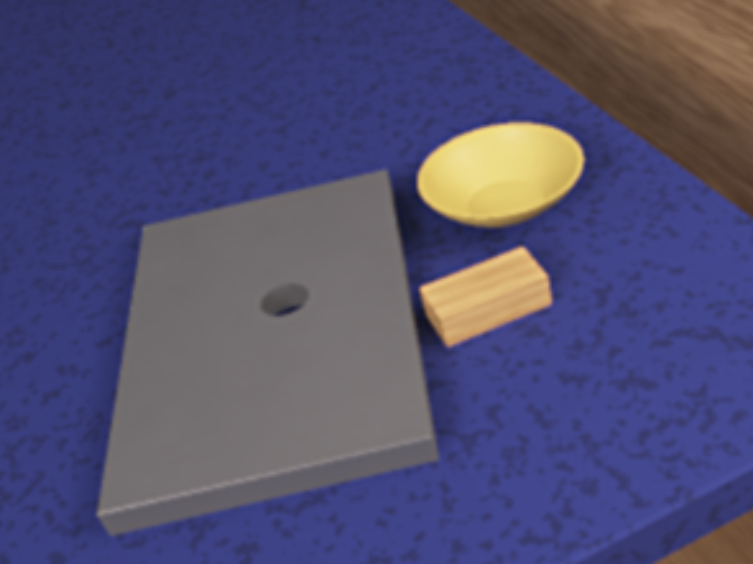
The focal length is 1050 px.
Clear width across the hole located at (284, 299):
0.025 meters
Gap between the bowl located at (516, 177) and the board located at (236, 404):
0.020 meters
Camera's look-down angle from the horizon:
37 degrees
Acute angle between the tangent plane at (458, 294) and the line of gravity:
89 degrees
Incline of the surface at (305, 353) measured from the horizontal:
0 degrees
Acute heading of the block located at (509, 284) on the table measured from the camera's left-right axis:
19 degrees
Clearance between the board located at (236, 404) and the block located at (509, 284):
0.006 meters
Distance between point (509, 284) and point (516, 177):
0.111 meters
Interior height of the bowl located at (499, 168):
0.022 meters
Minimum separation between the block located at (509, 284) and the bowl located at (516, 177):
0.019 meters
